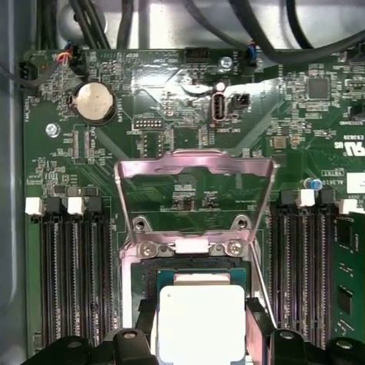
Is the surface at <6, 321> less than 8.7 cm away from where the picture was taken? No.
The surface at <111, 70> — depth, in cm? About 16.5 cm.
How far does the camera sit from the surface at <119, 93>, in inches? About 6.5 in.
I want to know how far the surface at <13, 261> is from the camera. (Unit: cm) About 15.6 cm.
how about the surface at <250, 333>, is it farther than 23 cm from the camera No.
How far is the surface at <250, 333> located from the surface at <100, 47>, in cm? About 17.2 cm.
